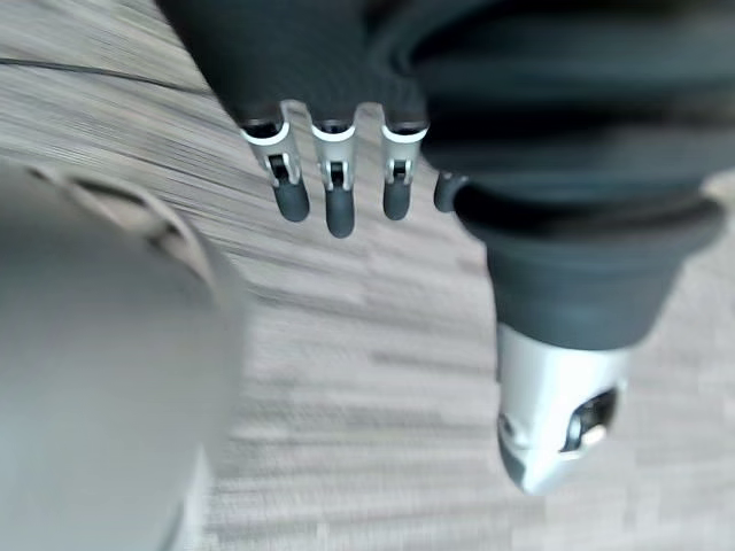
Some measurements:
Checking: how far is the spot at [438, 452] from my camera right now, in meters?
Approximately 0.632m.
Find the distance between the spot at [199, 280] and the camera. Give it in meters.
Roughly 0.156m from the viewpoint.
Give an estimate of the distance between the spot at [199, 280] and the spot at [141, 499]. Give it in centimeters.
My estimate is 8.4cm.
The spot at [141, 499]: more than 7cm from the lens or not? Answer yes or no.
Yes
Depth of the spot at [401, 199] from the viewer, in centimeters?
Roughly 17.1cm.
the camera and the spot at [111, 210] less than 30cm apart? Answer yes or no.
Yes
